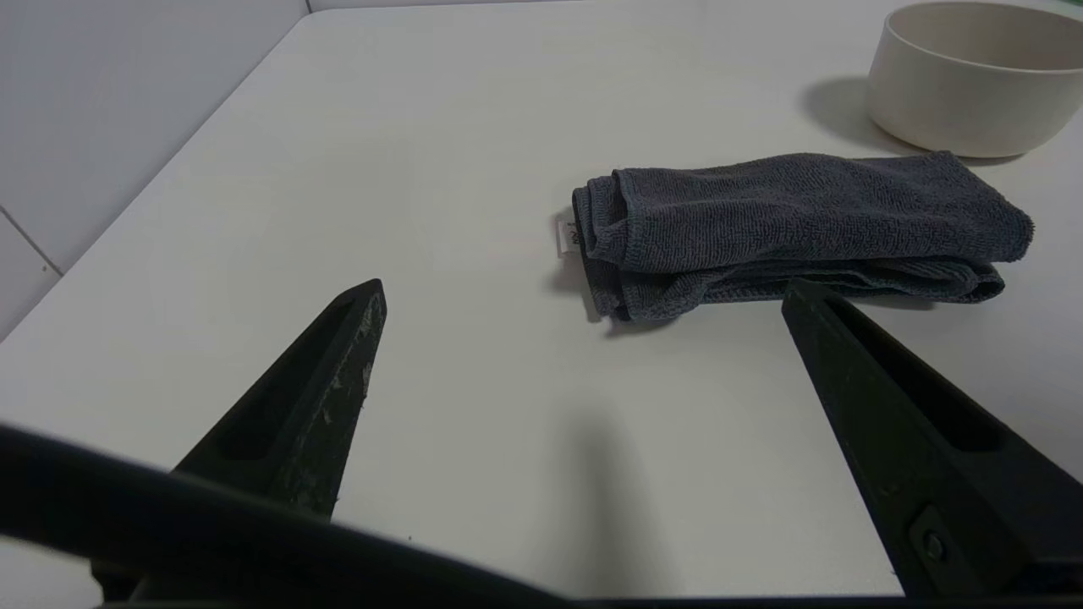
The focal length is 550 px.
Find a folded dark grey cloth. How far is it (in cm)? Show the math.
Position in the image: (795, 228)
Opposite edges: (579, 246), (1032, 220)
Span in the image = √((1032 - 579)² + (246 - 220)²) = 454 px
Physical span ≈ 21.4 cm
Distance = focal length · physical span / span in the image = 550 · 21.4 / 454 = 25.9 cm
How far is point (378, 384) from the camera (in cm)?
26.4
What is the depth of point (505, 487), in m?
0.225
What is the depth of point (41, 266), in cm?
32.4
